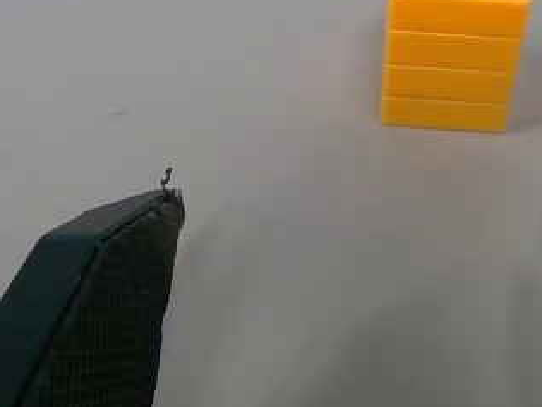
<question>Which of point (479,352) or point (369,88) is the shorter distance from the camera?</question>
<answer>point (479,352)</answer>
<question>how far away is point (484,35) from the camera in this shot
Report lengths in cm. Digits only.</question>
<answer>14.3</answer>
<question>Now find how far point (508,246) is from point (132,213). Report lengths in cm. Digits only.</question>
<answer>8.5</answer>
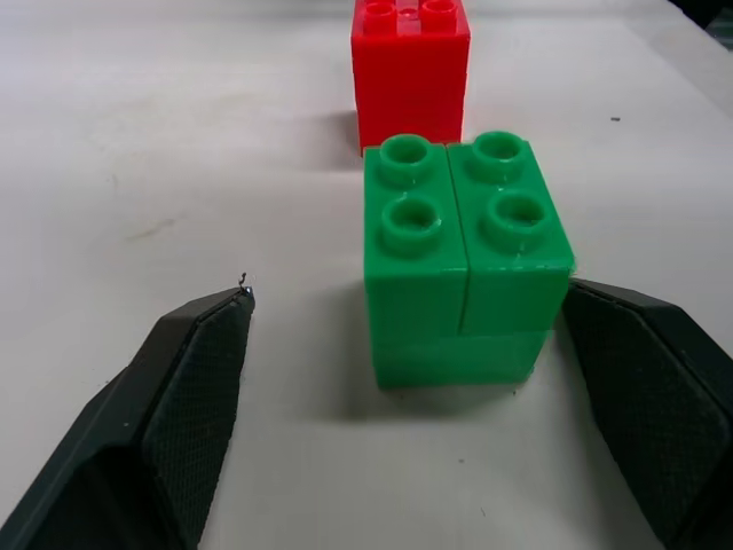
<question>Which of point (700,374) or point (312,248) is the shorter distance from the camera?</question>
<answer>point (700,374)</answer>
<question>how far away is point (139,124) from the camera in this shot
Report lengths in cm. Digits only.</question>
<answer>16.5</answer>
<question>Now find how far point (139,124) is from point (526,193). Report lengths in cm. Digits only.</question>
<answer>14.8</answer>
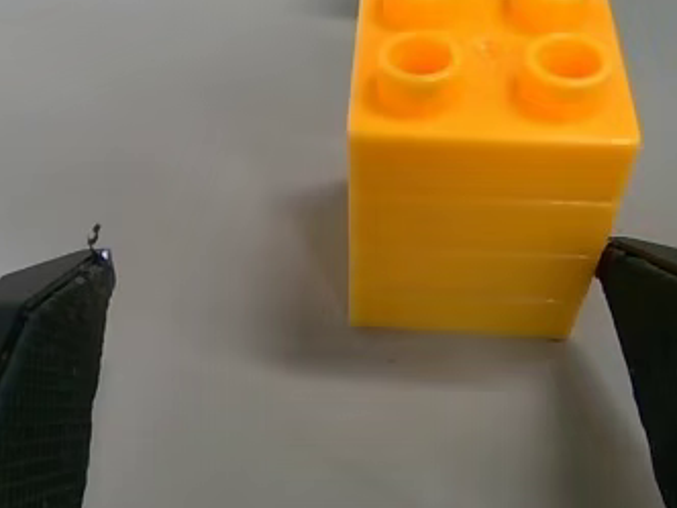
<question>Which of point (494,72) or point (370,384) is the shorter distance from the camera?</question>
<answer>point (494,72)</answer>
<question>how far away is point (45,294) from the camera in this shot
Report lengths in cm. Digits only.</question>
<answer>7.9</answer>
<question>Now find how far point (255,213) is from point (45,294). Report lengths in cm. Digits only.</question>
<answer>5.7</answer>
